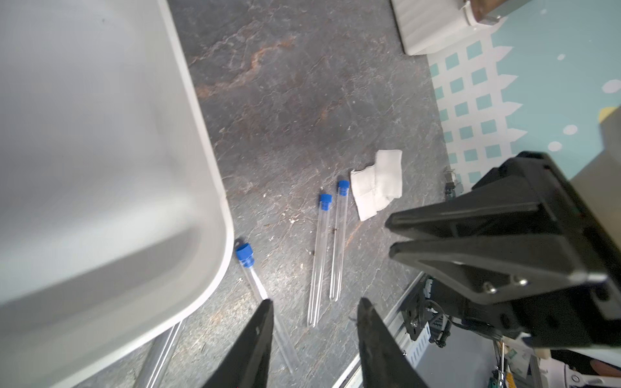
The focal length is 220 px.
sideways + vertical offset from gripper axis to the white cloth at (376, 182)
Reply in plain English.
To center the white cloth at (376, 182) on the tool axis, the gripper moves 108 mm to the right and 71 mm down.
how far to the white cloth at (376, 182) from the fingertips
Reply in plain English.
The white cloth at (376, 182) is located 301 mm from the end effector's fingertips.
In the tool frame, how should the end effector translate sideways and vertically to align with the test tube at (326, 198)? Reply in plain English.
In the gripper's frame, pointing the fingers straight at the test tube at (326, 198) calls for a shift of 19 mm to the right and 61 mm down.
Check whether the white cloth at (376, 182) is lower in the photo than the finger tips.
No.
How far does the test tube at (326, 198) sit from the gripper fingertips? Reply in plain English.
Straight-line range from the fingertips to the test tube at (326, 198): 213 mm.
